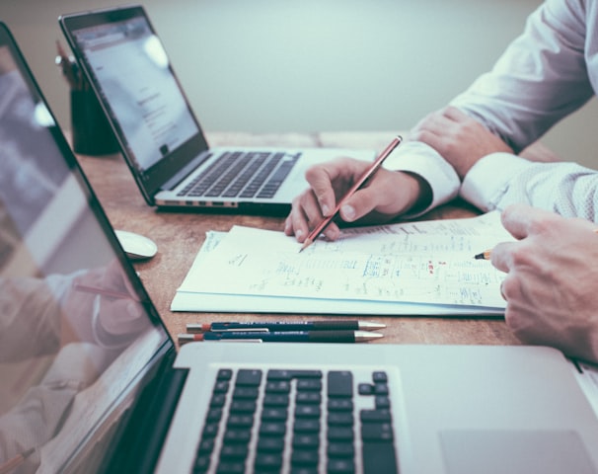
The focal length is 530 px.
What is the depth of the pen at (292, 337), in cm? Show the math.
Opposite edges: (178, 336), (382, 336)
Physical size across the view ≈ 18.9 cm
Apparent size = 382 - 178 = 204 px
Distance from the camera = focal length × physical size / apparent size = 530 × 18.9 / 204 = 49.1 cm
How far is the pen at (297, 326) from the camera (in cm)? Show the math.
Opposite edges: (186, 327), (385, 325)
Physical size across the view ≈ 19.1 cm
Apparent size = √((385 - 186)² + (327 - 325)²) = 199 px
Distance from the camera = focal length × physical size / apparent size = 530 × 19.1 / 199 = 50.9 cm
